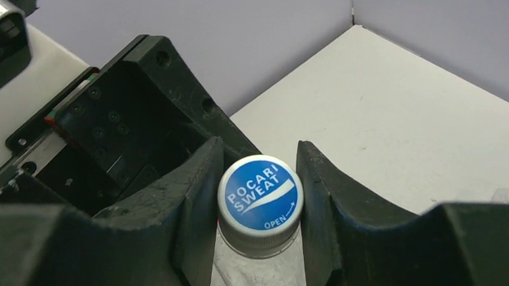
Query: Is the breadth of the blue label at (260,193) smaller than 5.5 cm?
A: Yes B: No
Result: A
Query: Find the depth of the blue label at (260,193).
A: 12 cm B: 7 cm C: 18 cm D: 5 cm
Result: A
